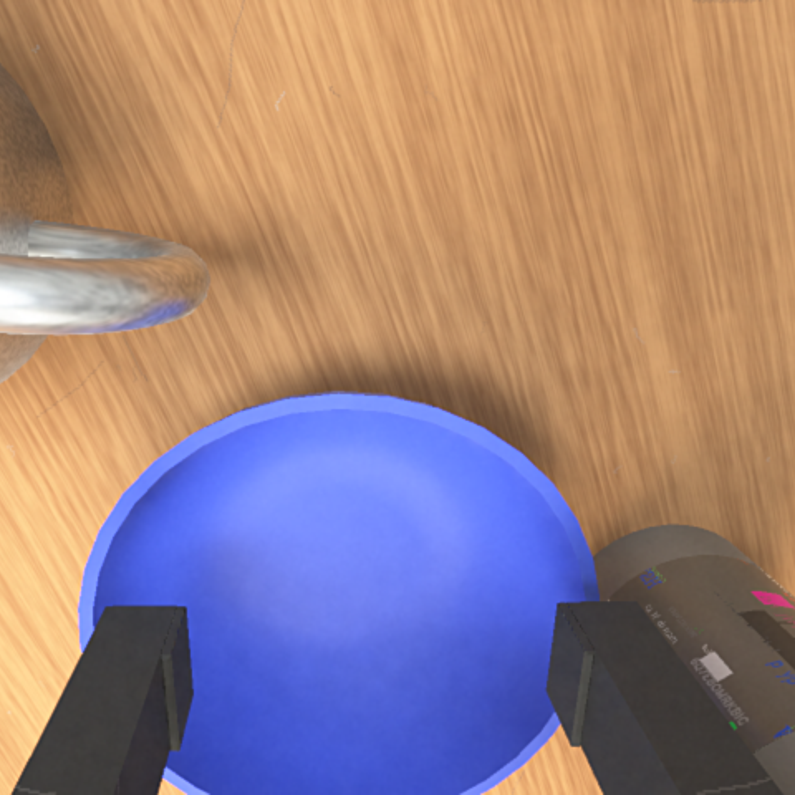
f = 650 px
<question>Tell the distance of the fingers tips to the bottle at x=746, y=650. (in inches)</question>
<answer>2.9 in</answer>
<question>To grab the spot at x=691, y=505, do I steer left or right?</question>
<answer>Right</answer>
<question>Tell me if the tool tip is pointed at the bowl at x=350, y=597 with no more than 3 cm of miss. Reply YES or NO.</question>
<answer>YES</answer>
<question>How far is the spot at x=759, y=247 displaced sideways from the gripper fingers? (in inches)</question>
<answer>Right 3.6 in</answer>
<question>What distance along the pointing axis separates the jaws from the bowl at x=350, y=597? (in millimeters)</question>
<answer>38 mm</answer>
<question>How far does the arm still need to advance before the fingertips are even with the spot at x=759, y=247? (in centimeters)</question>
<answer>4.3 cm</answer>
